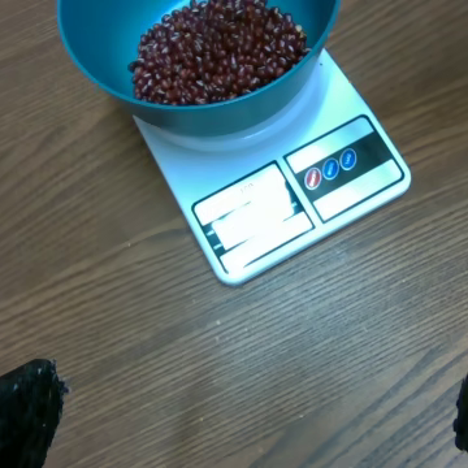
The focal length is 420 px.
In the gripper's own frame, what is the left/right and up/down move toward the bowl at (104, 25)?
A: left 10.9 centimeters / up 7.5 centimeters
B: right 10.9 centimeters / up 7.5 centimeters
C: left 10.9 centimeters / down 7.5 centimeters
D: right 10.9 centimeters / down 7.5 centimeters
A
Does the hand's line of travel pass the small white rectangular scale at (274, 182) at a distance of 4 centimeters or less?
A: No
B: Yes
B
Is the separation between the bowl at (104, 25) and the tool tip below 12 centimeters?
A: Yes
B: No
B
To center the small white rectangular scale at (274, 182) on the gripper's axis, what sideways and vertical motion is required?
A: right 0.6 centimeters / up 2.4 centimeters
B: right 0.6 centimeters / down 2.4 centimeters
B
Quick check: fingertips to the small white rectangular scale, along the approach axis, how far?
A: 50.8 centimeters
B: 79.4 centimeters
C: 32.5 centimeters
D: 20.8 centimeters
D
